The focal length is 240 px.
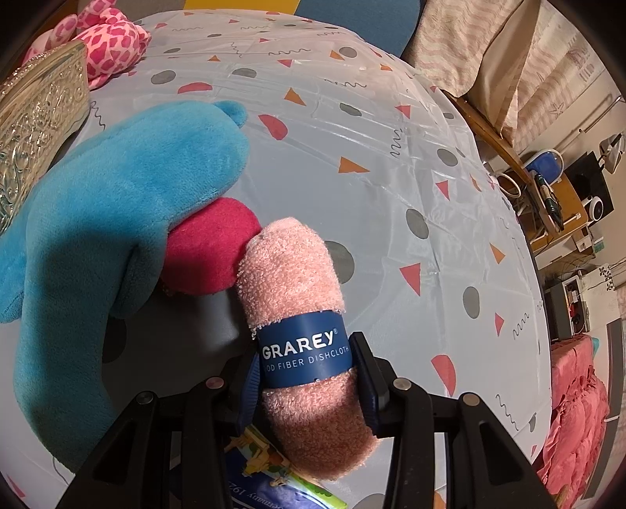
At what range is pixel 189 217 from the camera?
0.375ft

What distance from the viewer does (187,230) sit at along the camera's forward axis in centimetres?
11.0

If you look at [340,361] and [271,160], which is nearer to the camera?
[340,361]

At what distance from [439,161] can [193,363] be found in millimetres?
326

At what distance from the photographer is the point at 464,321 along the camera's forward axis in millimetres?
179

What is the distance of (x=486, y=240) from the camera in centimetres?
24.4

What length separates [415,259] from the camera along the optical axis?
18.3 centimetres

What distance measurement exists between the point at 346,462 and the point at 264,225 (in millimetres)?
140

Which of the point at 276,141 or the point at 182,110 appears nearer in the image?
the point at 182,110

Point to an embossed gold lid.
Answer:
[35,118]

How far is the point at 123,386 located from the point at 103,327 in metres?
0.04

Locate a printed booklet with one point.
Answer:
(274, 482)

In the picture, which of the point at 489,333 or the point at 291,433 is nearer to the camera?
the point at 291,433

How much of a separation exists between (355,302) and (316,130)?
0.552 feet

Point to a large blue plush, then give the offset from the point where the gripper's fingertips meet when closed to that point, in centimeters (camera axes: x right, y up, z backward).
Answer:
[117, 219], offset (-7.0, 5.6, 6.3)

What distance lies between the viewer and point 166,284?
10.7 centimetres

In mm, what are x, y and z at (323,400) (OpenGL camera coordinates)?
(6, -50, -85)

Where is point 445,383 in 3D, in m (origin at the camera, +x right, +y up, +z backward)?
(0.106, -0.084, -0.149)

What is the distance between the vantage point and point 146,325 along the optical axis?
0.341 ft

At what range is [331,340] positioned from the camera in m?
0.10

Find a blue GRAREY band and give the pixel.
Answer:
(305, 350)
